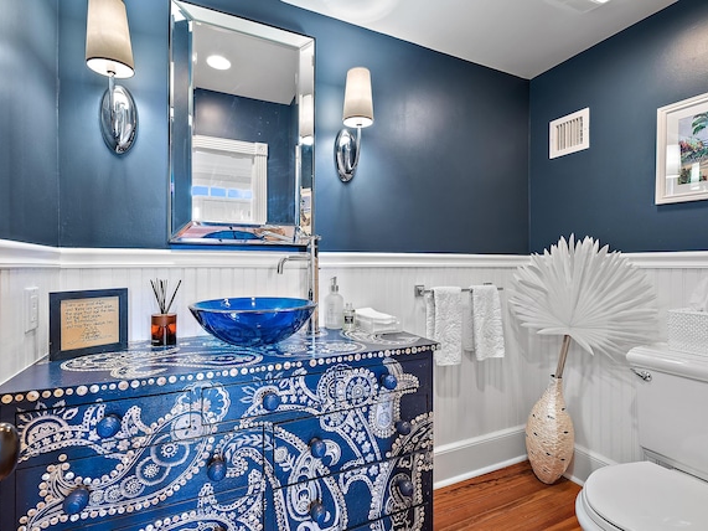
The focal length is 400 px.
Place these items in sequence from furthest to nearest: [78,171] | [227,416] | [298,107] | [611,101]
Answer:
[611,101], [298,107], [78,171], [227,416]

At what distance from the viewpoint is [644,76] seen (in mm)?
1943

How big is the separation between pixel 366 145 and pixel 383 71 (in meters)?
0.40

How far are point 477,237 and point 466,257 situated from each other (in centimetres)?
16

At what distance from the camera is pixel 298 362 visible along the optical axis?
1232 mm

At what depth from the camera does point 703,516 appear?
3.90 feet

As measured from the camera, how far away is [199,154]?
156cm

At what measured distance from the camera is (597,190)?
2.13 metres

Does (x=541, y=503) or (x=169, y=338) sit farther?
(x=541, y=503)

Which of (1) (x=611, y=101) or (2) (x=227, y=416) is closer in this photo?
(2) (x=227, y=416)

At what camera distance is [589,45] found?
84.1 inches

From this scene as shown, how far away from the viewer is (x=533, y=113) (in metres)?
2.45

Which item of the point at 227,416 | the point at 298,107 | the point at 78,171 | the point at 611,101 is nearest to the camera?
the point at 227,416

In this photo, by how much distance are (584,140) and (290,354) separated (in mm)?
1936

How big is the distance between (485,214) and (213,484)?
1902 millimetres

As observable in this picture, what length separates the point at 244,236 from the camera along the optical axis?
1662 millimetres

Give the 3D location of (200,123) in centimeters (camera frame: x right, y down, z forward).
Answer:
(-61, -57, 157)

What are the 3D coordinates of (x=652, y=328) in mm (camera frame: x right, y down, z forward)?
(1336, 281, 1835)

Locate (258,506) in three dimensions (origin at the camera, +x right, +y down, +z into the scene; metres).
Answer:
(-0.29, 0.72, 1.18)

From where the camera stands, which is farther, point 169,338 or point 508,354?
point 508,354

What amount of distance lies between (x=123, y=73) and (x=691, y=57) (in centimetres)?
231

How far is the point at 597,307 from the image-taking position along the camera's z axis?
1.88 metres

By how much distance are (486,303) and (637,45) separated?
1.43 meters
